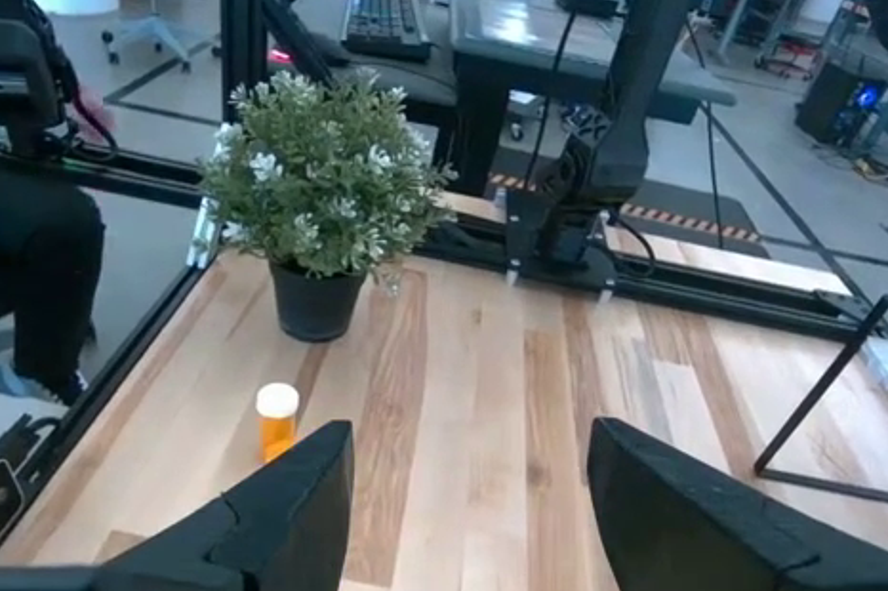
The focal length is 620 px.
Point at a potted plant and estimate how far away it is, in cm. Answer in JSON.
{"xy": [317, 185], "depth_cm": 44.1}
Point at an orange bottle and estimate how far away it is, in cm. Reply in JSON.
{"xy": [277, 418], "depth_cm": 40.9}
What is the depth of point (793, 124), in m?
4.973
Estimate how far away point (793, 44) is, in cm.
548.0
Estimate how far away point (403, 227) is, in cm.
45.9
